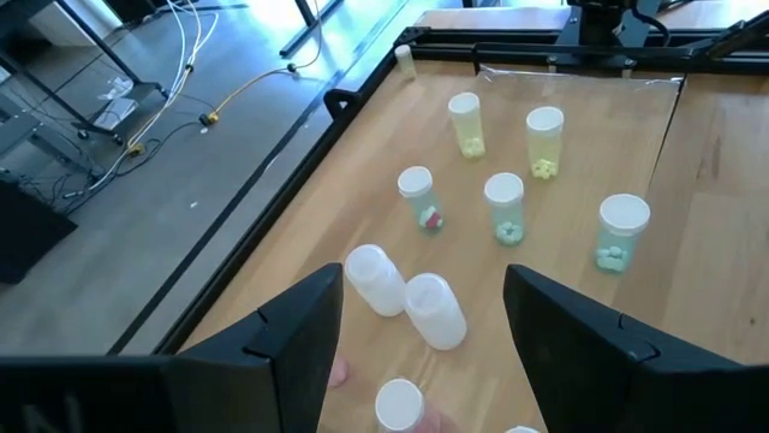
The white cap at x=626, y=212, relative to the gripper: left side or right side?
right

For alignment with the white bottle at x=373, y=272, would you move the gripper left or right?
left

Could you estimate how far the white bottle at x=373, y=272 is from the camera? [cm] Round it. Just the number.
27

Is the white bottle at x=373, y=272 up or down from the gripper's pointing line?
down

